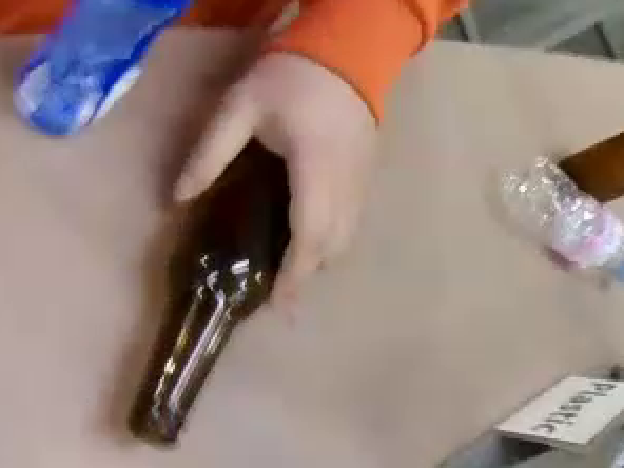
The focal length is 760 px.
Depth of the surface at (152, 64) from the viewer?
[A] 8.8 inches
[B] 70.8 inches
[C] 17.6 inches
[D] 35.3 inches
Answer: [C] 17.6 inches
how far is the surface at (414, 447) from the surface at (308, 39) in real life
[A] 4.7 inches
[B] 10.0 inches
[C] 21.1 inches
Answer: [B] 10.0 inches
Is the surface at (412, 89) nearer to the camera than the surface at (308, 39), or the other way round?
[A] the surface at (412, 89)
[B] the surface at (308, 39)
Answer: [B] the surface at (308, 39)
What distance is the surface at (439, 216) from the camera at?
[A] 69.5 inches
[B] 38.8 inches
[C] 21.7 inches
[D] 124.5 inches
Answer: [C] 21.7 inches
